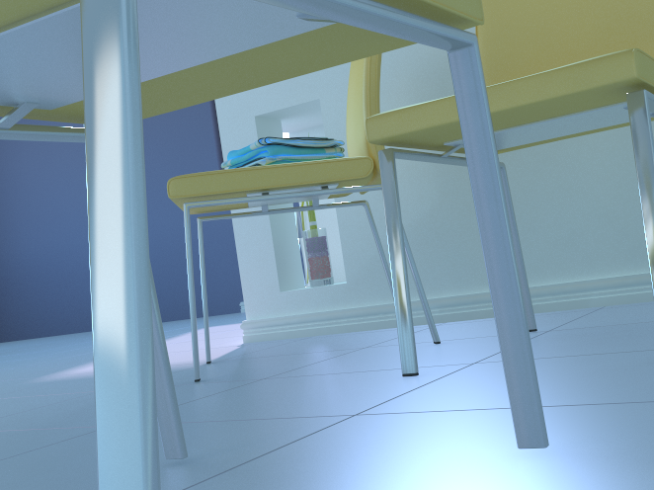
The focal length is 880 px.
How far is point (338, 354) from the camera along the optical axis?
1744 millimetres

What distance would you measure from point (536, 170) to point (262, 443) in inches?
51.1

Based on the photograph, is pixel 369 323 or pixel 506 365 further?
pixel 369 323

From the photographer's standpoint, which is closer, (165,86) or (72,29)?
(72,29)

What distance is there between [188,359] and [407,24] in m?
1.73

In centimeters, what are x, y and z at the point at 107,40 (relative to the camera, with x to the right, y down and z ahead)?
(-8, -8, 34)

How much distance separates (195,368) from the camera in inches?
62.9

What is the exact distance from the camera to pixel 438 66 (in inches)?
84.0

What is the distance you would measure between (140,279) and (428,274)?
1.89m

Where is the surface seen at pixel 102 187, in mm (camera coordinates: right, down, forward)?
(-84, -22, 329)

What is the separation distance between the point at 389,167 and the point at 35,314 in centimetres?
545

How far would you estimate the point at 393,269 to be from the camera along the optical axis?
1.26 metres

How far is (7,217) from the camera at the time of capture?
6.33m

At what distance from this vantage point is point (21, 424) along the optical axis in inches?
53.7

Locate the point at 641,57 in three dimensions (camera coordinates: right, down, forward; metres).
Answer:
(0.38, -0.23, 1.06)

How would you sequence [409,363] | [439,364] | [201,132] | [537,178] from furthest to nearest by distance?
[201,132]
[537,178]
[439,364]
[409,363]

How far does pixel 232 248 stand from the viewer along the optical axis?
5.27m

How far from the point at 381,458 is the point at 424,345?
93cm

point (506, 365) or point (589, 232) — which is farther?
point (589, 232)

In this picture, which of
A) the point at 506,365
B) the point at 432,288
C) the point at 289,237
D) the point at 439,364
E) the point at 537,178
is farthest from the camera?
the point at 289,237

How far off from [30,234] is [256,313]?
13.8 feet

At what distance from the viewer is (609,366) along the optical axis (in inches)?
42.3

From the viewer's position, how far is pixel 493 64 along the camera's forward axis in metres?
1.55
